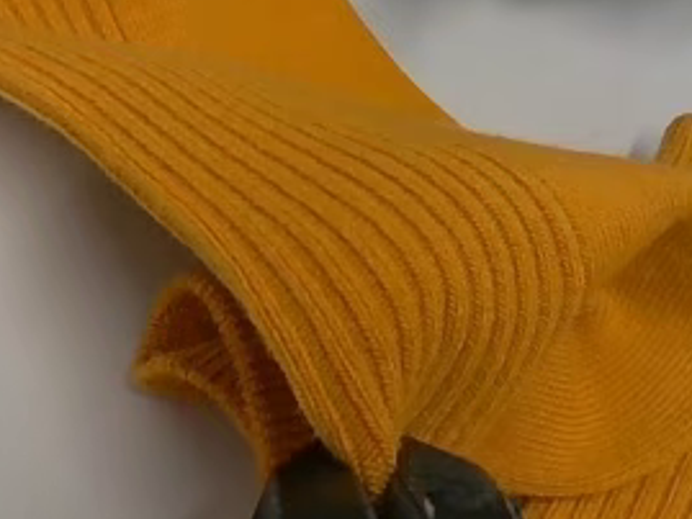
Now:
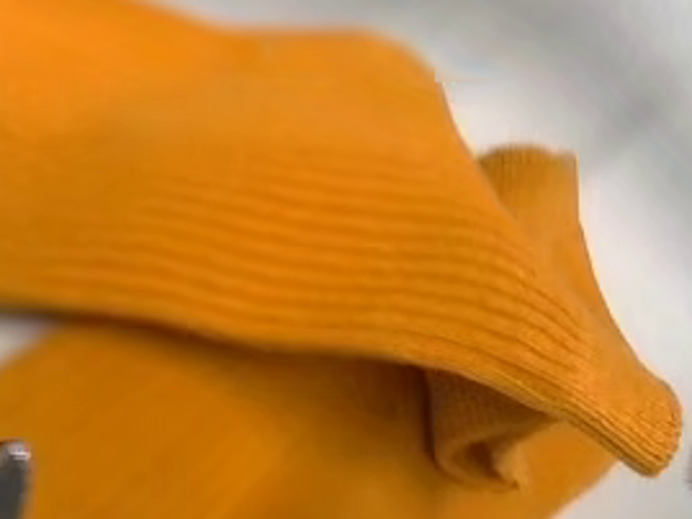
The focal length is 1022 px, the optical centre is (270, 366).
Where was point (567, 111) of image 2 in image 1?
out of view
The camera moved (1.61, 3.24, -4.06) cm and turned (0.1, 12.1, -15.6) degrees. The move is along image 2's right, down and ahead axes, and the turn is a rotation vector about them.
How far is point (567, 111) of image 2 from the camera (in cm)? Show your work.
Match in image 1: out of view, so can't triangulate
Depth ≈ 28.6 cm
